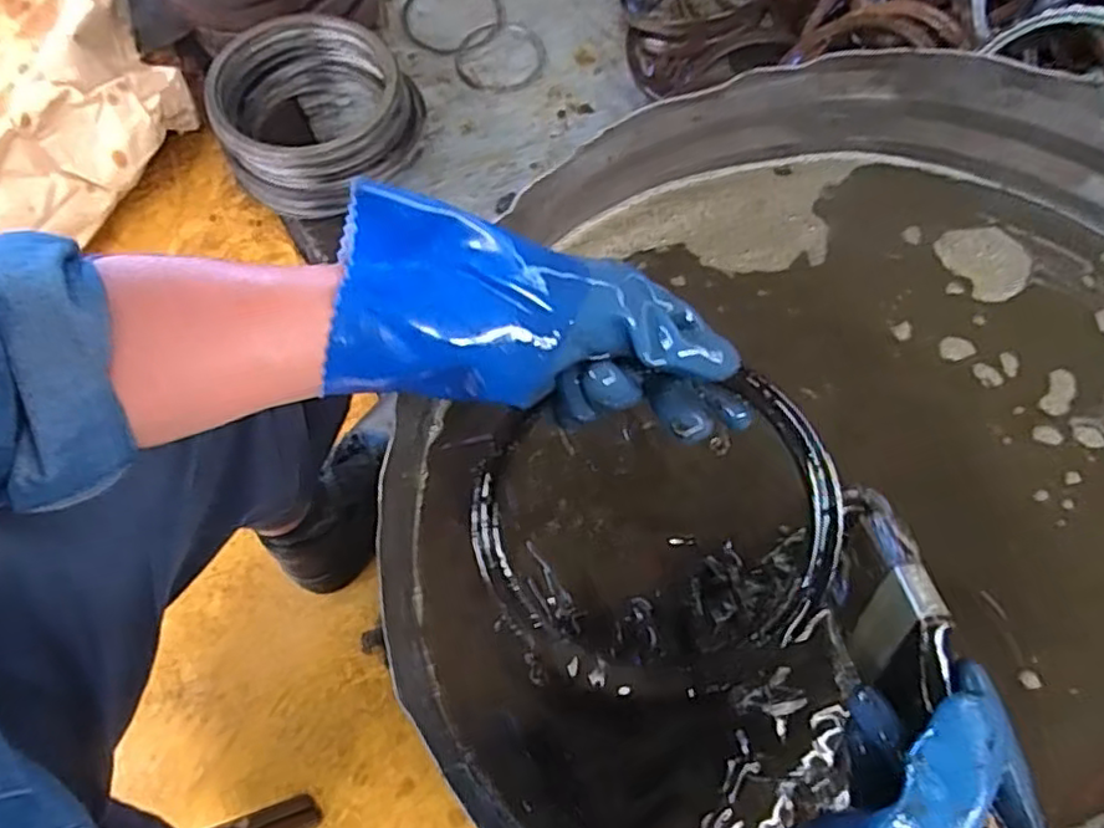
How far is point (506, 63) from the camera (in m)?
0.981
